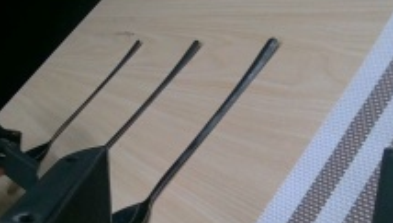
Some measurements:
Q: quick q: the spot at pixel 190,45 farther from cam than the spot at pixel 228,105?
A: yes
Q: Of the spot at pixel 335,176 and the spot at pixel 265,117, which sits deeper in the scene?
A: spot at pixel 265,117
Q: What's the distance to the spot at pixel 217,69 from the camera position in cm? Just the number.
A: 29.2
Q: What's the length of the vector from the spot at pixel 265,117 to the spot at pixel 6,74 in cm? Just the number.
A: 104.7
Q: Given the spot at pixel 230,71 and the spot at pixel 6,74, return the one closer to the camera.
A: spot at pixel 230,71
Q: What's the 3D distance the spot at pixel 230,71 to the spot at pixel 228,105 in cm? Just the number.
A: 3.6
